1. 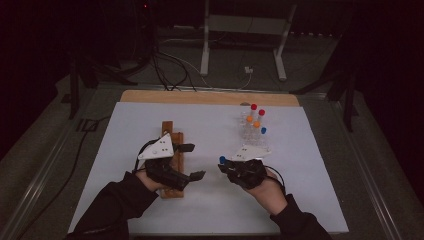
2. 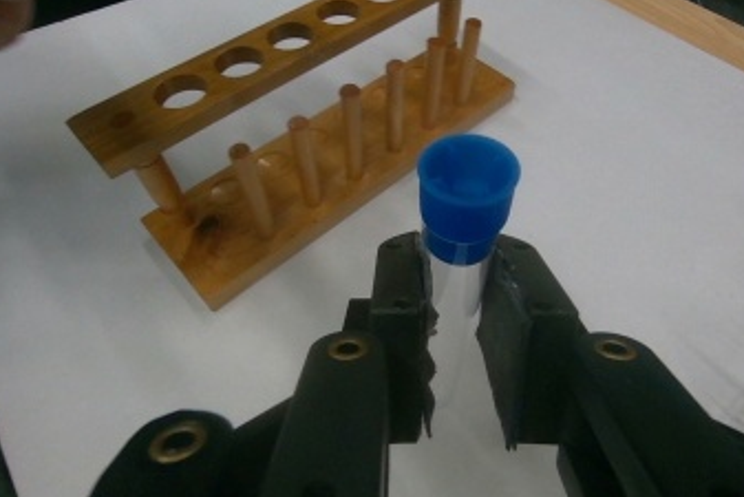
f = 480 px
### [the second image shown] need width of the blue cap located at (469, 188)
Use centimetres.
1.4 cm

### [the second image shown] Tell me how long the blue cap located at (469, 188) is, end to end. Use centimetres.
2.2 cm

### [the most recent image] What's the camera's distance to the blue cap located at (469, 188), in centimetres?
7.3 cm

